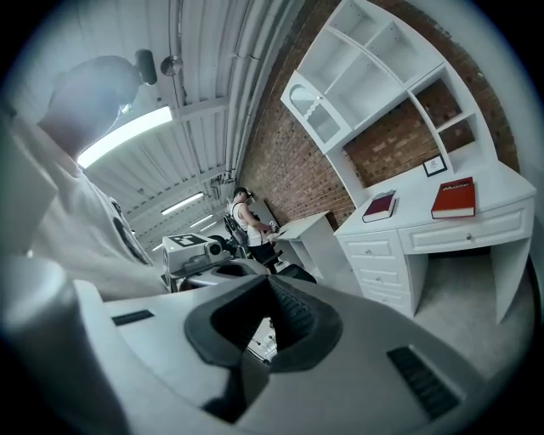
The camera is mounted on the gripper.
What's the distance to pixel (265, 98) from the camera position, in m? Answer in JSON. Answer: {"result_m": 1.415}
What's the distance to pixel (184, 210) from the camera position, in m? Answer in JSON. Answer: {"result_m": 3.961}
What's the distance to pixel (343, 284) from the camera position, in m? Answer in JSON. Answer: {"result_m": 1.194}
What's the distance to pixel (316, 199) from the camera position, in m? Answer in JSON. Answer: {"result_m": 1.686}
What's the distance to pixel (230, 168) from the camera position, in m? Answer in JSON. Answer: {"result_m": 3.027}
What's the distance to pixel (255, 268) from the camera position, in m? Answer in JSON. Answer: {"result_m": 0.146}
